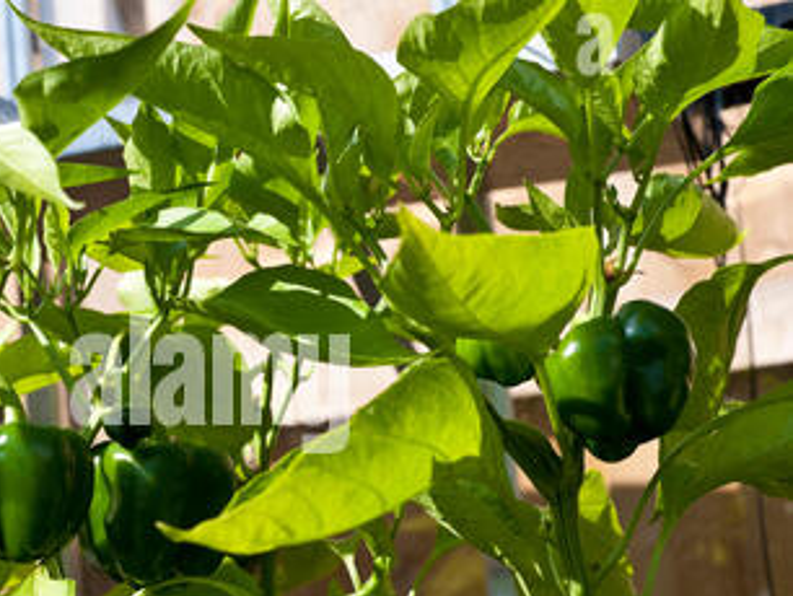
**open gripper how much for the green bell pepper located at column 623, row 377 (cm)? Digits only.**
7.5

**Tell me how far it is between the green leaf located at column 353, row 467 and the green bell pepper located at column 623, row 377. (Unit: cm) Digits only.**
17.7

**Give me the depth of the green bell pepper located at column 623, row 377. (Unit: cm) Digits only.**
91.9

